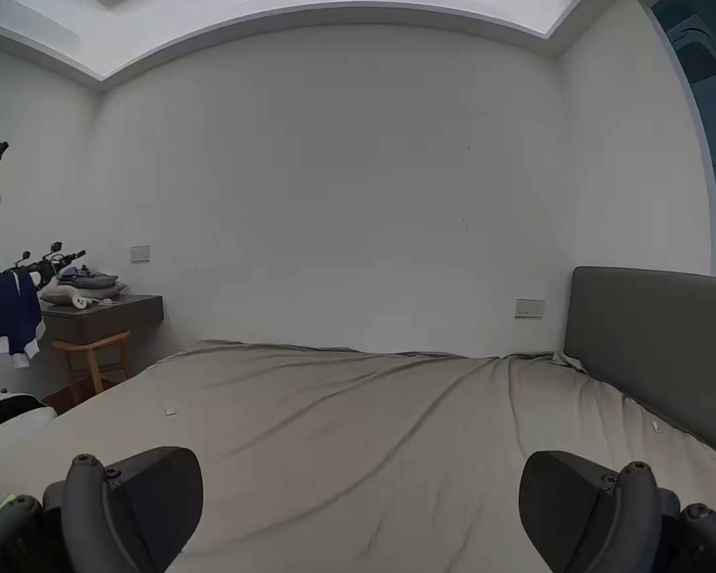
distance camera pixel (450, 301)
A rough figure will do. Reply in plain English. From the lens, pixel (450, 301) is about 132 cm away.
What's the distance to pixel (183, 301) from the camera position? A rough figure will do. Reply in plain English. In this image, the depth of pixel (183, 301) is roughly 140 cm.
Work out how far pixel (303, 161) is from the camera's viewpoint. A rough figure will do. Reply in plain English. The picture puts pixel (303, 161) at a depth of 131 cm.
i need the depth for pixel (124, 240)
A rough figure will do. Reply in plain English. The distance between the lens and pixel (124, 240) is 139 cm.
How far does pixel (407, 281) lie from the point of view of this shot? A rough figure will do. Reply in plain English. Pixel (407, 281) has a depth from the camera of 133 cm.
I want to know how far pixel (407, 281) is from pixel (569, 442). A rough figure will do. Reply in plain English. The Euclidean distance from pixel (407, 281) to pixel (569, 442) measures 96 cm.
